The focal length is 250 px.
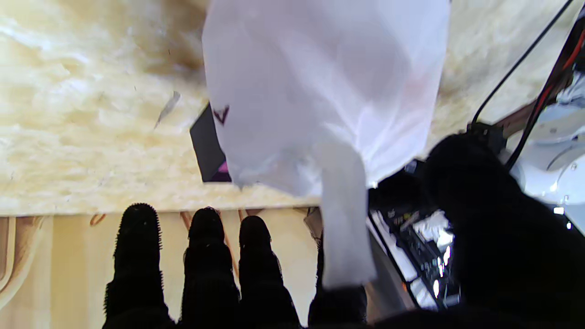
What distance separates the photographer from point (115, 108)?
0.241m

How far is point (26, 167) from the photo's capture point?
265 millimetres

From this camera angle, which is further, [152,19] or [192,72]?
[192,72]

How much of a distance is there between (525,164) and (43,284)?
0.638 m

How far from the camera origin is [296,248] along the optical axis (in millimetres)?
668

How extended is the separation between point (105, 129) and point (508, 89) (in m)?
0.791

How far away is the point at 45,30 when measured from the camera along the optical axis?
0.166 metres

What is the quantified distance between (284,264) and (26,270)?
46.1 centimetres

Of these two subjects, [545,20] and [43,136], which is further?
[545,20]

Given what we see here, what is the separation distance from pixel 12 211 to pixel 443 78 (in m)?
0.665

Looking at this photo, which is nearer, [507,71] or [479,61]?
[479,61]

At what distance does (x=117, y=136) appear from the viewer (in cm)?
27.3

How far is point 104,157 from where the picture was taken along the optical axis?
29.5 centimetres

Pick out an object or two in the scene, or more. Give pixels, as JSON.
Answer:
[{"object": "white plastic bag", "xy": [319, 91]}]

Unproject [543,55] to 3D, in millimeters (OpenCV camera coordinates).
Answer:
(515, -212, 480)

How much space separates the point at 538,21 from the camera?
37.2 cm

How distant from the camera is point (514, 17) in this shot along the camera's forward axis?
34.0 cm

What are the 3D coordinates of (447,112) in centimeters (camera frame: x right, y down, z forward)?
(37.3, -11.5, 55.7)
